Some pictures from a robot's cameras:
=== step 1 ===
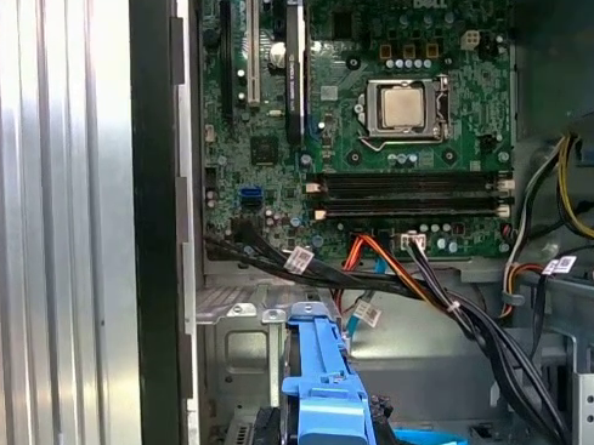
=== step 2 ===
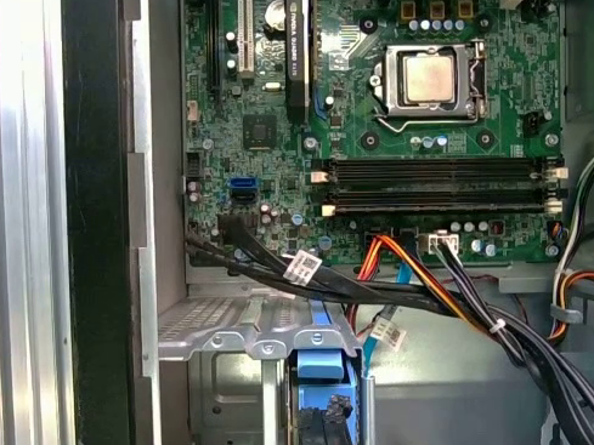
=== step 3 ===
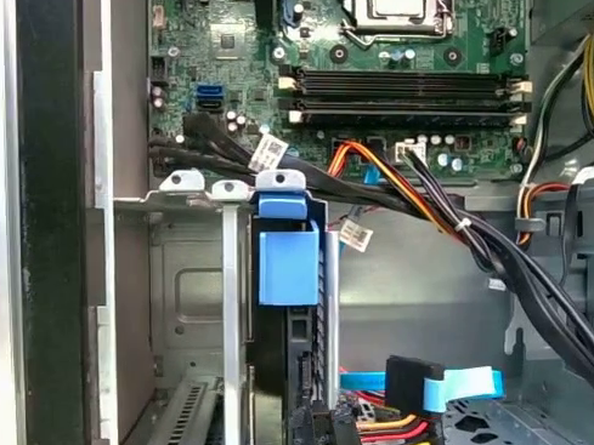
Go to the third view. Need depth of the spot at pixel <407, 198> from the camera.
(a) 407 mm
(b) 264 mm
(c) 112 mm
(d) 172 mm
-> (b)
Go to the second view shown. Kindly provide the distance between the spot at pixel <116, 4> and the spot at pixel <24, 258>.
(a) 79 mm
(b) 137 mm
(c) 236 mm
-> (c)
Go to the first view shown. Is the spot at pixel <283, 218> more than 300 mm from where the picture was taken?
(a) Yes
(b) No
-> (a)
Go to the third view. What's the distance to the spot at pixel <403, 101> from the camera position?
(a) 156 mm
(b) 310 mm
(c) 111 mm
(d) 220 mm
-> (b)
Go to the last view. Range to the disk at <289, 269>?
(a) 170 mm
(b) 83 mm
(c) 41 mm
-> (a)
